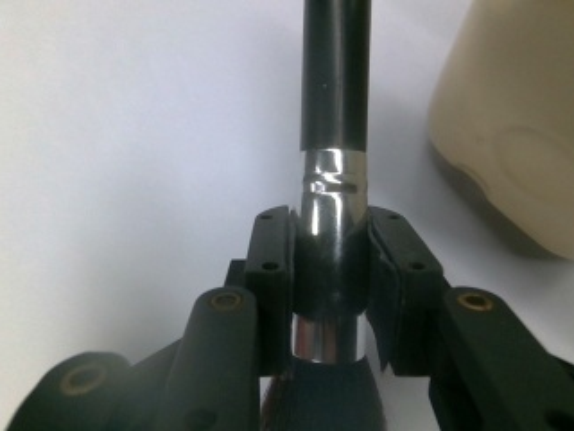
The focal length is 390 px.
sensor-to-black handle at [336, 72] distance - 7.5 centimeters
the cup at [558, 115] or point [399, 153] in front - the cup at [558, 115]
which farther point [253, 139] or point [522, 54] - point [253, 139]
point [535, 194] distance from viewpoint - 11.3 centimeters
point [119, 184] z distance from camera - 16.8 centimeters
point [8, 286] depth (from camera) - 16.6 centimeters
